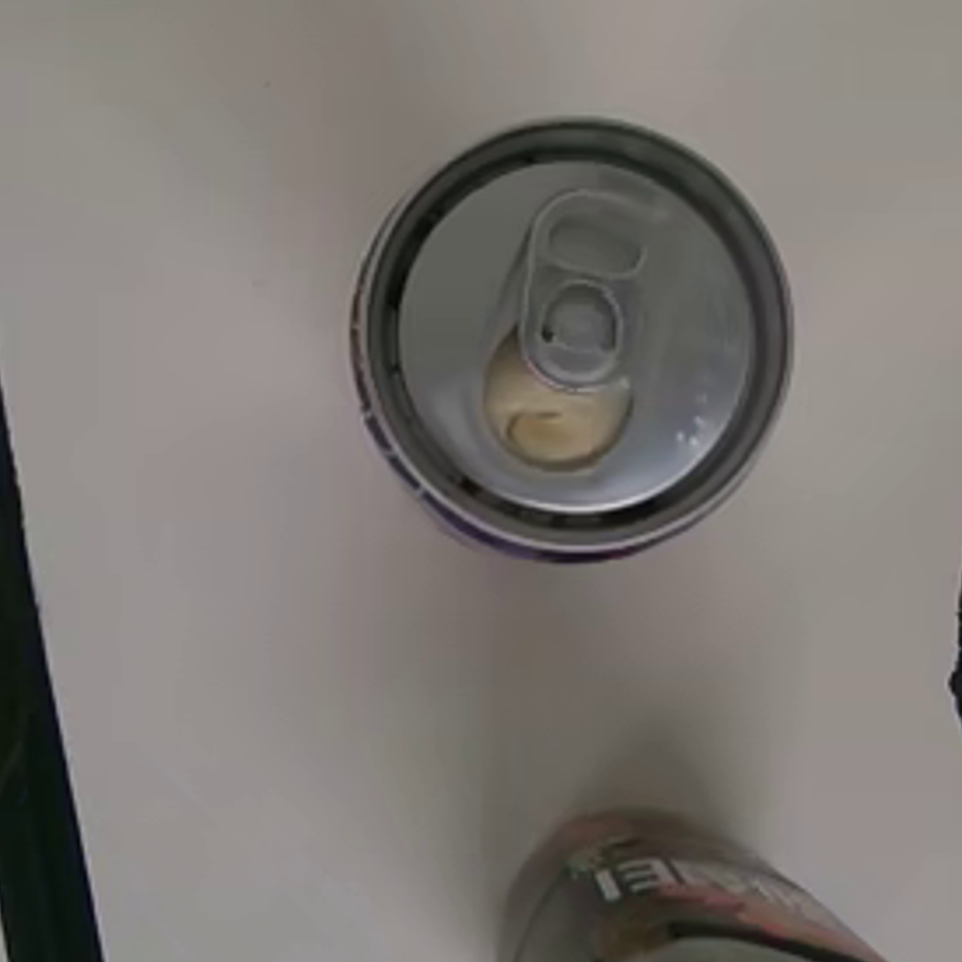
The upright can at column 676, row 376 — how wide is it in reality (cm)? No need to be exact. To grasp the upright can at column 676, row 376, the gripper must open about 6 centimeters.
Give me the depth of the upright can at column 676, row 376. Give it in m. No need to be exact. The camera is separated from the upright can at column 676, row 376 by 0.17 meters.
